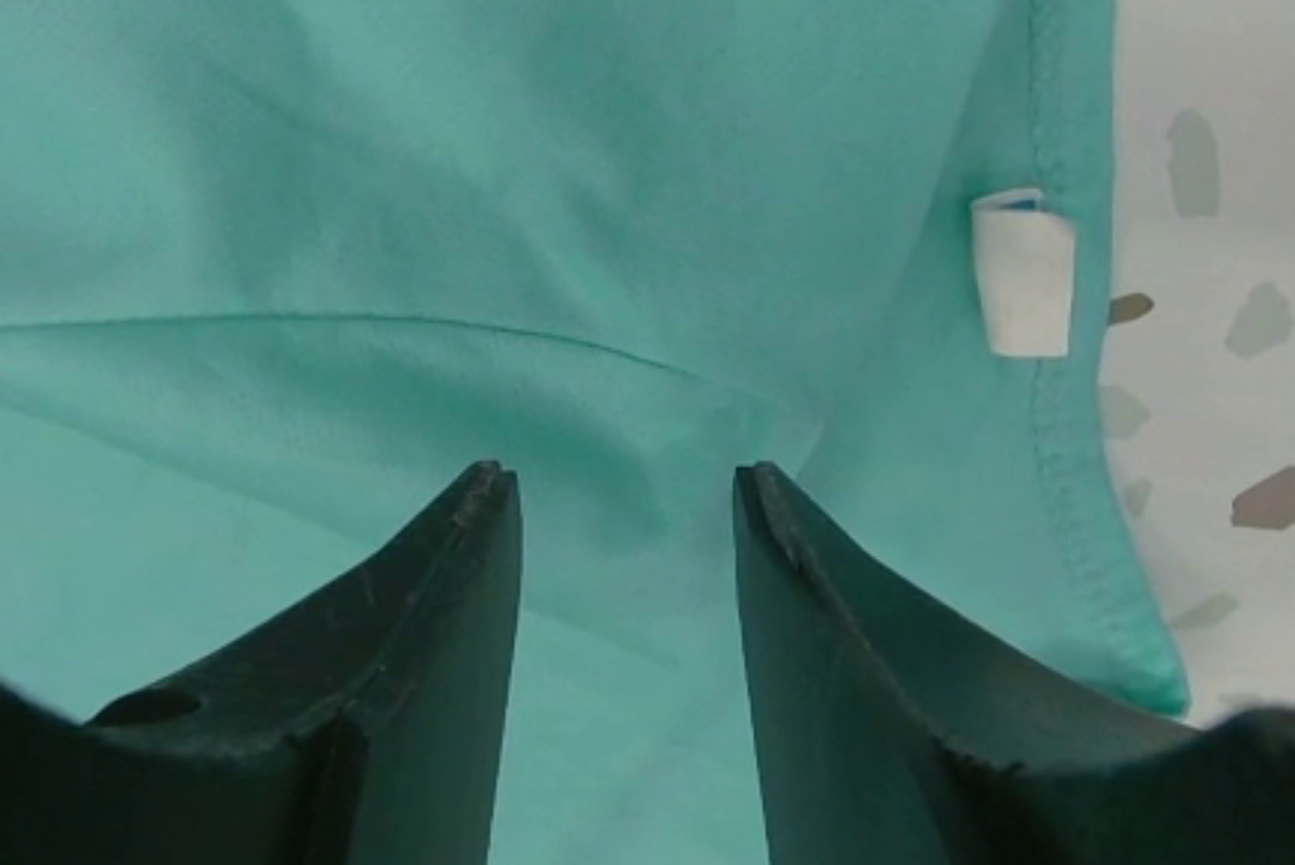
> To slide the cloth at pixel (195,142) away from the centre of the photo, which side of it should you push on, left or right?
right
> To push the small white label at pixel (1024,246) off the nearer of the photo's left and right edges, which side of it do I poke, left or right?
left
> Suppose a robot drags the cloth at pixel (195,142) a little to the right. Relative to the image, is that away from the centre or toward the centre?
toward the centre
